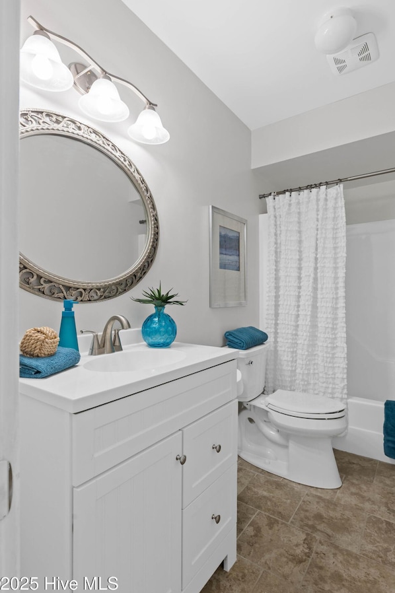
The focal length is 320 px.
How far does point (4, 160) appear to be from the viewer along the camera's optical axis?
0.34m

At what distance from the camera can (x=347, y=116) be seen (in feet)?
7.06

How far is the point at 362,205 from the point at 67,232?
99.3 inches

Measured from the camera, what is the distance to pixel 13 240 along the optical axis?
1.17 ft

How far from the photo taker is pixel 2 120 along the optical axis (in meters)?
0.34

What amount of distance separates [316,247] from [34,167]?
1919 mm

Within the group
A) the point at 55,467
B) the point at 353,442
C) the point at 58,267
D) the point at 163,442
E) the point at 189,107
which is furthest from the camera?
the point at 353,442

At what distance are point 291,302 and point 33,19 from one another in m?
2.12

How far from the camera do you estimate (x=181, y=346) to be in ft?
4.85

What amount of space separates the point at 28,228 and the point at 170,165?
2.91 feet

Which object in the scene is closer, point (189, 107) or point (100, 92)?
point (100, 92)

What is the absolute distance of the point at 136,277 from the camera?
152cm

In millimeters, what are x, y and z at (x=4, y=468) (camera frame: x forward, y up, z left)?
(346, -185, 207)

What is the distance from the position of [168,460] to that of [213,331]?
3.77ft

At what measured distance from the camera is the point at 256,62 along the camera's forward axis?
1.85 meters

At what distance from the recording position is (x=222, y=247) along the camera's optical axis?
7.13 ft

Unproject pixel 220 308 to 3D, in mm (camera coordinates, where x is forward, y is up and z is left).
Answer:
(2165, -78, -158)

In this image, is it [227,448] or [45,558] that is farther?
[227,448]

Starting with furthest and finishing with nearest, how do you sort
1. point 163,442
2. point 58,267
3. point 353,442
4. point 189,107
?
point 353,442, point 189,107, point 58,267, point 163,442

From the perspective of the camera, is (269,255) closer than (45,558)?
No

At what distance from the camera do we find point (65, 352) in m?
1.02

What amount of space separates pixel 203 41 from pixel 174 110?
37cm

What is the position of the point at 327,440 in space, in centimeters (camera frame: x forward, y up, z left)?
(190, -85, -76)
